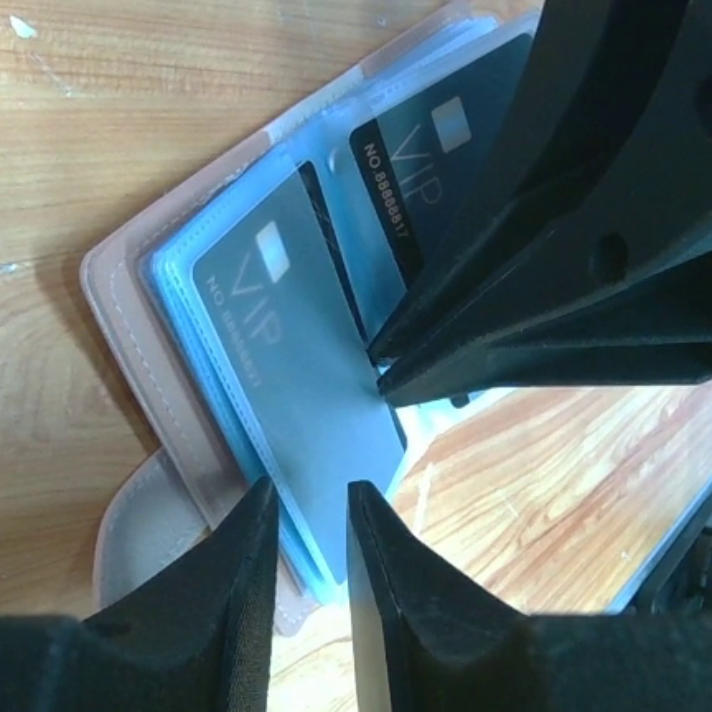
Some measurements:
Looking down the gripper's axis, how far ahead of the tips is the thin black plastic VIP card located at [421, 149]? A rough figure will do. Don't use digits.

Eight centimetres.

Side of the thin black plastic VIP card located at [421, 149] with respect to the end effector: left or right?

Right.

